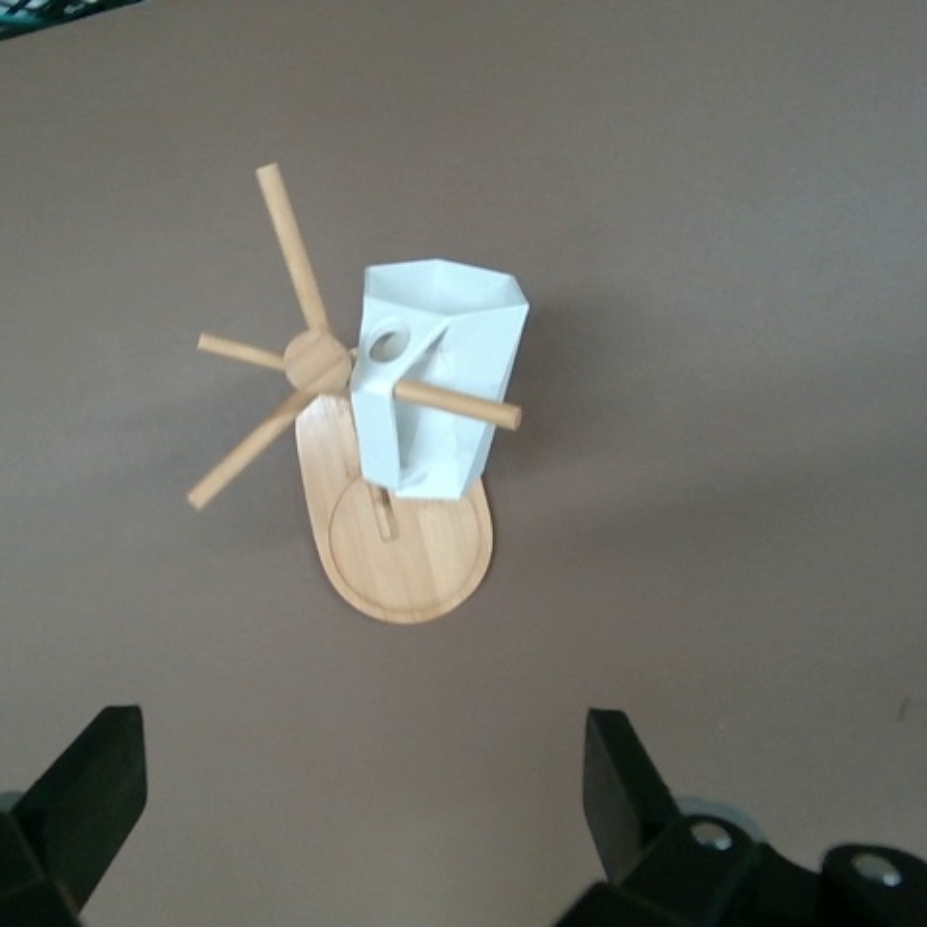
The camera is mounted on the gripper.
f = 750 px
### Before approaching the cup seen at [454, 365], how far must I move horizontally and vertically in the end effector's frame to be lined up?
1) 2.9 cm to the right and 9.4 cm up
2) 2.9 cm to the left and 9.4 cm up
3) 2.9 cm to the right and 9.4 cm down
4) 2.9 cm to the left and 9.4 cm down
1)

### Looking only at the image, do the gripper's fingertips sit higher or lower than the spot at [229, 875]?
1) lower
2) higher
2)

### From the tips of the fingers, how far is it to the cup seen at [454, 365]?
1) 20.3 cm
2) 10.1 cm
1)

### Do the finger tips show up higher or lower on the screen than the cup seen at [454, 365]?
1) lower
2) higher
1)

